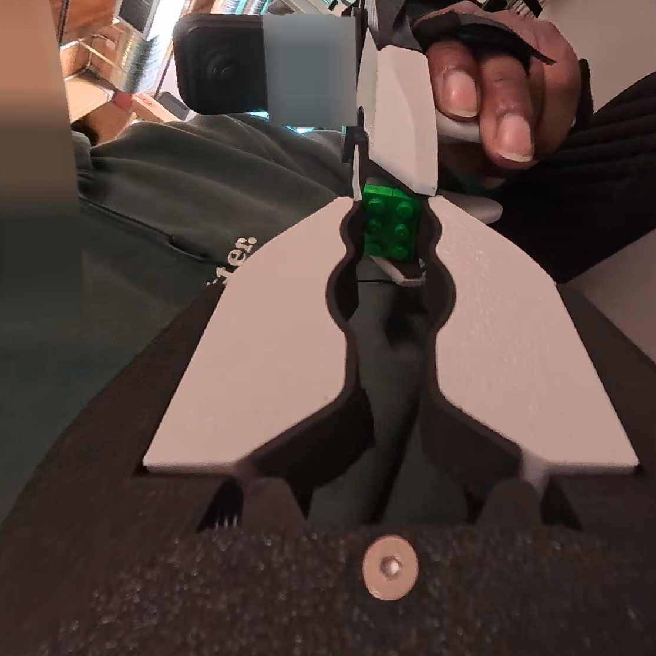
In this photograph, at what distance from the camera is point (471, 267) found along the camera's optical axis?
9.6cm

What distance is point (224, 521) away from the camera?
0.070 metres

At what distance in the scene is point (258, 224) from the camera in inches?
12.54

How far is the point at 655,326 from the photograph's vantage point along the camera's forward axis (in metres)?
0.186

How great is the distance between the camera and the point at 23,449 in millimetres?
231

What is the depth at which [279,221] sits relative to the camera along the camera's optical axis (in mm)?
325

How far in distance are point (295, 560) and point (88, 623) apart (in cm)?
2.0

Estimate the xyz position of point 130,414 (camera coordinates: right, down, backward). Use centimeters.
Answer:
(-2.8, 1.1, -7.8)

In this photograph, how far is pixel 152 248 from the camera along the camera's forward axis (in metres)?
0.292

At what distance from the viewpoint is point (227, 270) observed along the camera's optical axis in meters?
0.296

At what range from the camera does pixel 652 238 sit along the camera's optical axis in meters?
0.208

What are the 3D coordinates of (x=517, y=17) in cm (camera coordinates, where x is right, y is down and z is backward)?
(8.4, -13.9, -17.8)

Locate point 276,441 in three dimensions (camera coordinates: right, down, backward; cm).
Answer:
(-0.6, 1.4, -7.2)
